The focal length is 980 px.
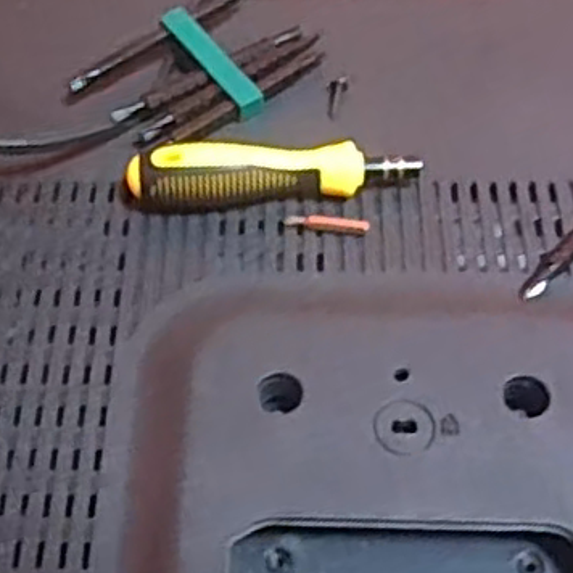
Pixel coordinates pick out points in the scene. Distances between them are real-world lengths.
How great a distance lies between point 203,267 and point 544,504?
0.413ft

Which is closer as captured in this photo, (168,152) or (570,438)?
(570,438)

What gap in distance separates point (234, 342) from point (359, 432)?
4.6 centimetres

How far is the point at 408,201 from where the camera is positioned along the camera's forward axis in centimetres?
33.0

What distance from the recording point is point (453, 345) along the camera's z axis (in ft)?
0.952

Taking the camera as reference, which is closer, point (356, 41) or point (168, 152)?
point (168, 152)

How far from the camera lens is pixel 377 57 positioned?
0.365 meters

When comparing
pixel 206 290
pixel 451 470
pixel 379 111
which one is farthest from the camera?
pixel 379 111

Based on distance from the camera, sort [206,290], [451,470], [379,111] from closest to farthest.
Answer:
1. [451,470]
2. [206,290]
3. [379,111]

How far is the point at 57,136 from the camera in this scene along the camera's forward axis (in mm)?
341

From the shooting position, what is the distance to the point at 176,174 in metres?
0.315

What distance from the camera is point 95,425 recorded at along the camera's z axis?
0.942ft

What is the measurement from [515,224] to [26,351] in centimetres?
16.2

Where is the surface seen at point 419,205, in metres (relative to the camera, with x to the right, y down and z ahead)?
(0.044, -0.027, 0.329)

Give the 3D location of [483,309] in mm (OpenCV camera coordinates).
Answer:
(59, 7, 300)

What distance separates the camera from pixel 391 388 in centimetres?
28.2

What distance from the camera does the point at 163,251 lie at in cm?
31.9

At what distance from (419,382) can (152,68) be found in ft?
0.510

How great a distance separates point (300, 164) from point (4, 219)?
10.2cm

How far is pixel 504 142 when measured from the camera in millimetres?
344

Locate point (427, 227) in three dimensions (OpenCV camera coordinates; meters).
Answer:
(0.046, -0.019, 0.325)

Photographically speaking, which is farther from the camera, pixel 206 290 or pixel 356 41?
pixel 356 41

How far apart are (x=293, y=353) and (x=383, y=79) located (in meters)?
0.123
